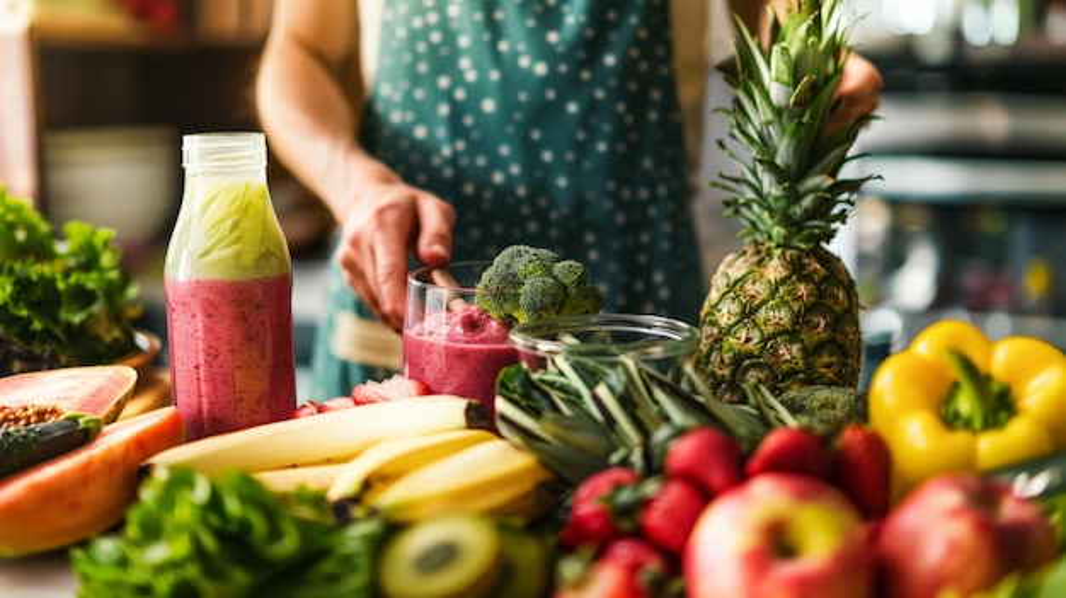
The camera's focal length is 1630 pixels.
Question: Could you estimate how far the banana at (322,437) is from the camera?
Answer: 89.1 centimeters

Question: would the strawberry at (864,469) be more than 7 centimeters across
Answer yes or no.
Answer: No

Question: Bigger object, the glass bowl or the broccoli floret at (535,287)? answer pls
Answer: The glass bowl

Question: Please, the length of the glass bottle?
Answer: 17.2 centimeters

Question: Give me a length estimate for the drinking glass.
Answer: 9.4 centimeters

